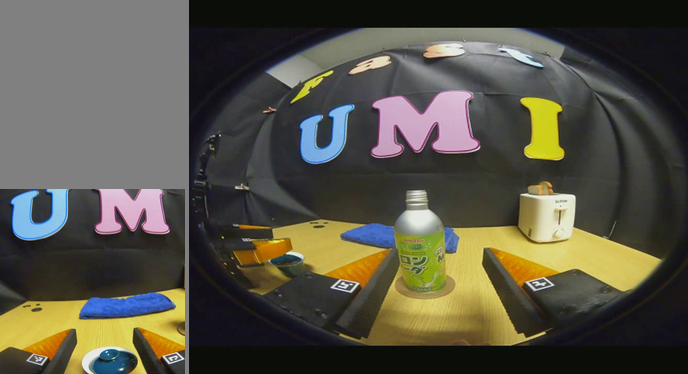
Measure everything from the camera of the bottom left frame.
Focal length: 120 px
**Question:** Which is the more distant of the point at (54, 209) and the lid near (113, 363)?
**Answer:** the point at (54, 209)

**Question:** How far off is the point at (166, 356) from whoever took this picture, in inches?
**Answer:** 2.5 in

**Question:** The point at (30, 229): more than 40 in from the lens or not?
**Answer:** no

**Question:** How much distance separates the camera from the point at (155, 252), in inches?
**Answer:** 19.7 in

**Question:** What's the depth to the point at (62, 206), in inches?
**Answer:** 16.9 in

